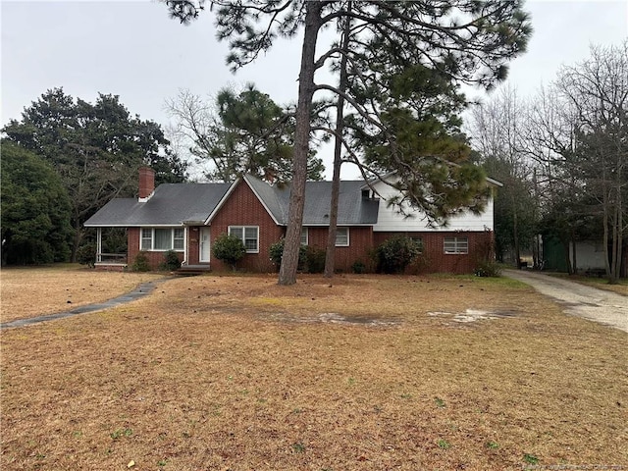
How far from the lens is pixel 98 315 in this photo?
8461mm

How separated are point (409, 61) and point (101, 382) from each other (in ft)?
43.2

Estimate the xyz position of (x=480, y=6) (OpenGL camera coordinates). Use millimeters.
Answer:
(4543, 6258, -11188)

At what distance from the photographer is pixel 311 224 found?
68.9ft

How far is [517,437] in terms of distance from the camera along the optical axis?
3238 millimetres

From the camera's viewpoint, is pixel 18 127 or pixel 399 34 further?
pixel 18 127

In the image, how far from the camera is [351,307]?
983 centimetres

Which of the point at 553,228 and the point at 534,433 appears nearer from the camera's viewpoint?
the point at 534,433

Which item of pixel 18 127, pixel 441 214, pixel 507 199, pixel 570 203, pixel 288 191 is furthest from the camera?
pixel 18 127

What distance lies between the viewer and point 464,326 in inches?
303

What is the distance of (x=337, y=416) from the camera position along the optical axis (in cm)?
361

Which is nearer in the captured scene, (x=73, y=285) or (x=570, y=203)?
(x=73, y=285)

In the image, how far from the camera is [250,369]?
4891 millimetres

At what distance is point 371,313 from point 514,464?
6.15 m

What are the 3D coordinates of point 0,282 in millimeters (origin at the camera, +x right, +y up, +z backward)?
(-11918, -1772, -15570)

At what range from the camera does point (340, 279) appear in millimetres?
17125

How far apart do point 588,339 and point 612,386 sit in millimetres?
2652

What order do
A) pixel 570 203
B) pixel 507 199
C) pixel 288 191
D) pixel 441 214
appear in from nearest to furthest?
pixel 441 214 → pixel 570 203 → pixel 288 191 → pixel 507 199

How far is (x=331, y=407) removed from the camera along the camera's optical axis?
379 cm

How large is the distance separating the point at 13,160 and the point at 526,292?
27.8 m

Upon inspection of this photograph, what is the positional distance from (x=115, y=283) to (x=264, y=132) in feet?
26.6

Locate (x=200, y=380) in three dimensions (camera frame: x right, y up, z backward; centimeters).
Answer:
(-124, -158, -447)

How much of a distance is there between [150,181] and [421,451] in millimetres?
25852
